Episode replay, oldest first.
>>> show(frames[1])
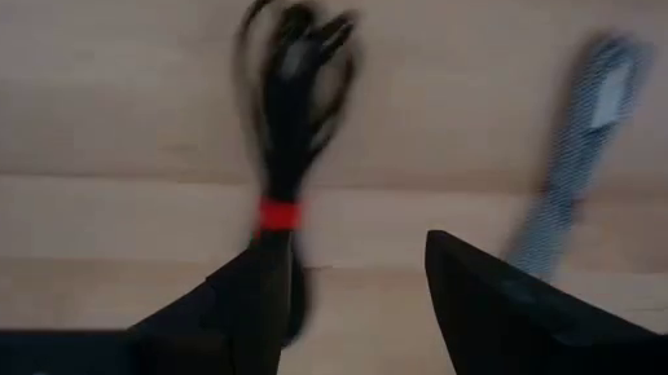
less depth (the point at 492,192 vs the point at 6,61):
The point at 6,61.
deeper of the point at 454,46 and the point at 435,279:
The point at 454,46.
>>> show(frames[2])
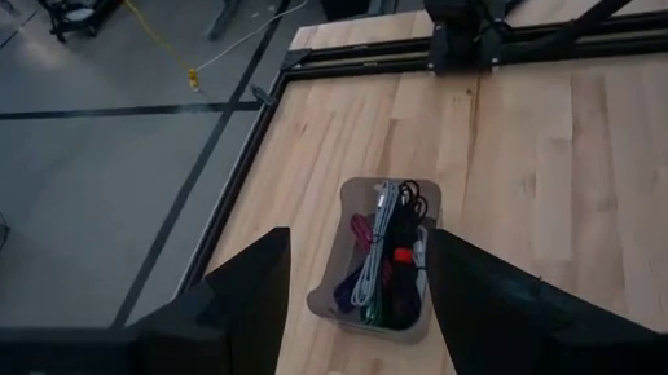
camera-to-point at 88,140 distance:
2744 mm.
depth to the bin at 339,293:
573 mm.
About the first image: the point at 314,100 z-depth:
197 mm.
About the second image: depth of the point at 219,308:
64 mm.
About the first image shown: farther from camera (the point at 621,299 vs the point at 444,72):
The point at 621,299.
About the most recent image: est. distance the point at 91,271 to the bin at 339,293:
1911 mm.
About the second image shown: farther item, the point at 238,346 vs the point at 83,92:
The point at 83,92.
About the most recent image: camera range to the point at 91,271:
2034 mm.
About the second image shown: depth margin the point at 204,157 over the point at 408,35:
1398 mm.
